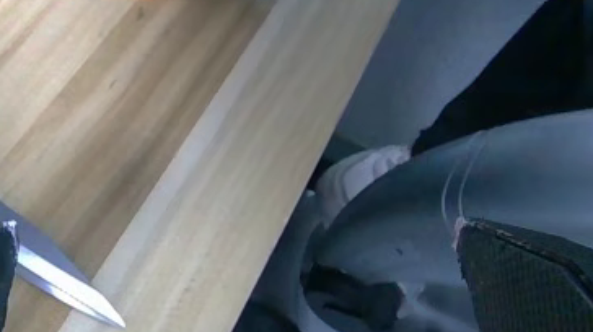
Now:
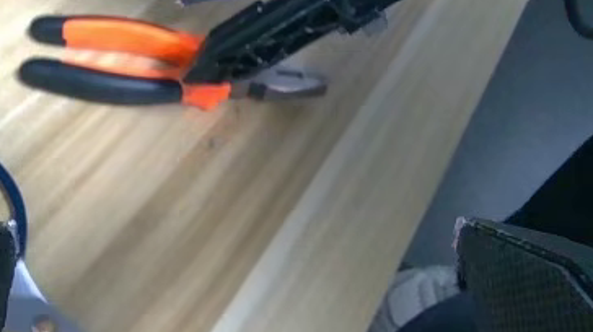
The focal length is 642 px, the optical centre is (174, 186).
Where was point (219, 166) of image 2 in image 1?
[148, 37]
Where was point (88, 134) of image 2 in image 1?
[9, 9]
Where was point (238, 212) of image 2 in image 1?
[170, 82]
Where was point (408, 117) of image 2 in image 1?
out of view
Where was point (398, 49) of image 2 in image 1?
out of view
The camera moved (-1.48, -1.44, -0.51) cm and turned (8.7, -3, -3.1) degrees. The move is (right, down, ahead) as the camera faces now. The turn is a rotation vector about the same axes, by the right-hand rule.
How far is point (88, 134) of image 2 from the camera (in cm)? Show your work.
In image 1: (9, 9)
Lens distortion: small
With the camera's turn undone = (9, 9) rotated by (-8.7, 3, 3.1) degrees = (56, 104)
Shift in x = 56 - 88 = -32 px
Pixels from centre = 56 - 174 = -118 px
Depth = (focal length * move right - pixels from centre * move ahead) / shift = (642 * (-1.48) - (-118) * (-0.51)) / (-32) = (-950.16 - 60.18) / (-32) = -1010.34 / (-32) = 31.6 cm
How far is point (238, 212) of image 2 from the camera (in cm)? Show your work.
In image 1: (170, 82)
Lens distortion: small
With the camera's turn undone = (170, 82) rotated by (-8.7, 3, 3.1) degrees = (206, 181)
Shift in x = 206 - 238 = -32 px
Pixels from centre = 206 - 174 = 32 px
Depth = (focal length * move right - pixels from centre * move ahead) / shift = (642 * (-1.48) - 32 * (-0.51)) / (-32) = (-950.16 - (-16.32)) / (-32) = -933.84 / (-32) = 29.2 cm
